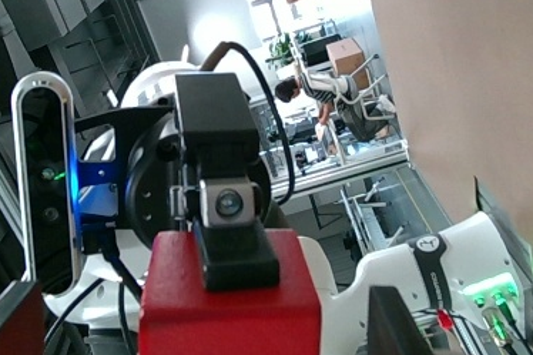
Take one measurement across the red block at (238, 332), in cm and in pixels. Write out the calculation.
Actual size ≈ 5.0 cm
Edge pixels: (140, 332), (319, 332)
Size in pixels = 319 - 140 = 179 px
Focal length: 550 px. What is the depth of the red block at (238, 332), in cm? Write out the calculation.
Distance from the camera = focal length × actual size / size in pixels = 550 × 5.0 / 179 = 15.4 cm
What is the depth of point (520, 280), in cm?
82.5
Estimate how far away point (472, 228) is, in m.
0.888
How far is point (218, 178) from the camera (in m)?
0.184
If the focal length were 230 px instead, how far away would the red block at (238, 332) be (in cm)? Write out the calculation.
Distance from the camera = focal length × actual size / size in pixels = 230 × 5.0 / 179 = 6.4 cm
